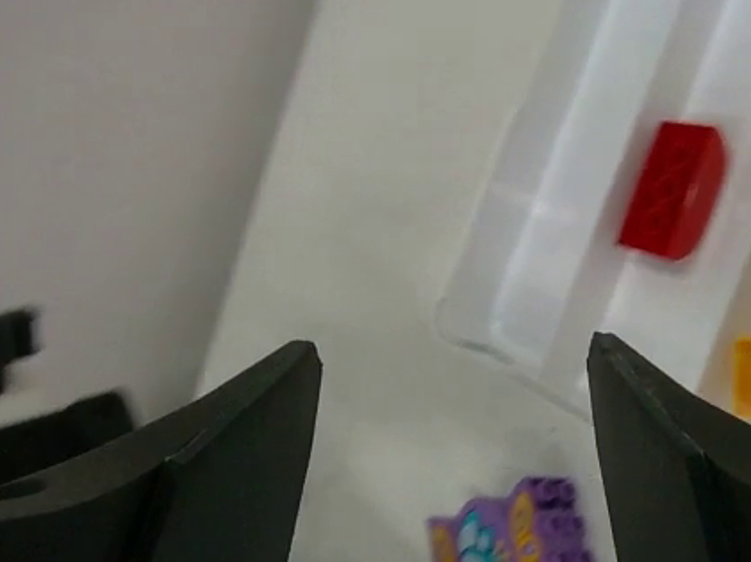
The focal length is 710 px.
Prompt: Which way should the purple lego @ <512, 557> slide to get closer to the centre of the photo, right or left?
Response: left

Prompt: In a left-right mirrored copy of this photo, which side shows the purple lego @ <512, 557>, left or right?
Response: left

